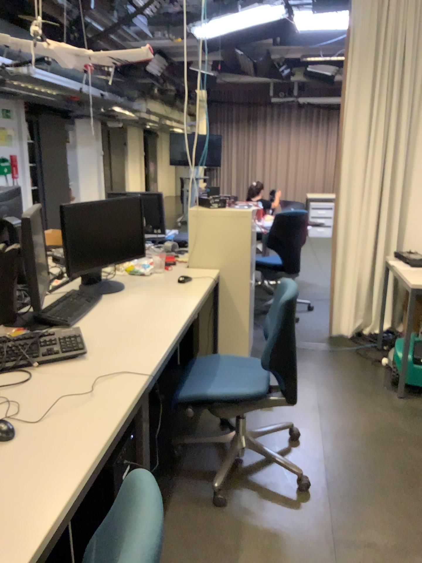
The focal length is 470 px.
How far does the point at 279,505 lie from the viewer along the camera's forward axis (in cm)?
203

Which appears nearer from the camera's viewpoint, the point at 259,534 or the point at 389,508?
the point at 259,534

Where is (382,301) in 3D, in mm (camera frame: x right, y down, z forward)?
(1354, 170, 3750)

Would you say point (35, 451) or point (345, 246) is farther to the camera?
point (345, 246)

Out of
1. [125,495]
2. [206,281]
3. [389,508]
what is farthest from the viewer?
[206,281]

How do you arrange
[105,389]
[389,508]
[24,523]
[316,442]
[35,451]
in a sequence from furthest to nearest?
[316,442], [389,508], [105,389], [35,451], [24,523]

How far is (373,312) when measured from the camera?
3787 mm

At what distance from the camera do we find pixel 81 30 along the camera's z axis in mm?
3312

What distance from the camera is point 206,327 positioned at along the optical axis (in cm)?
313

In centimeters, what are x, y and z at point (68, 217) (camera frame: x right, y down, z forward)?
(-71, -30, 232)

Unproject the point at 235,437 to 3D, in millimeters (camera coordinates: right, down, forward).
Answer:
(112, 757, 2266)

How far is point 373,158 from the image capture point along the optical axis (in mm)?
3557

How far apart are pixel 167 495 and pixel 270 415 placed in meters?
0.81

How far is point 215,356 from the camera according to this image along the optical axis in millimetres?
2506

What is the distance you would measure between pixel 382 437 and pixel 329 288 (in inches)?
63.4

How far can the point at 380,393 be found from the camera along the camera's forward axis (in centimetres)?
297

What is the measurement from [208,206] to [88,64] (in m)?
1.20

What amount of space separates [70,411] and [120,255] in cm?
139

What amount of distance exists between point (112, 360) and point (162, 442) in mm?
776

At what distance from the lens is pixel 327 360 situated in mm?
3490

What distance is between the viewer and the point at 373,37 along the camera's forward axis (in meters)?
3.35

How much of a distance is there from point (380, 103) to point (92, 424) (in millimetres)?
3157

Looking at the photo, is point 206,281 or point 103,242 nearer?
point 103,242
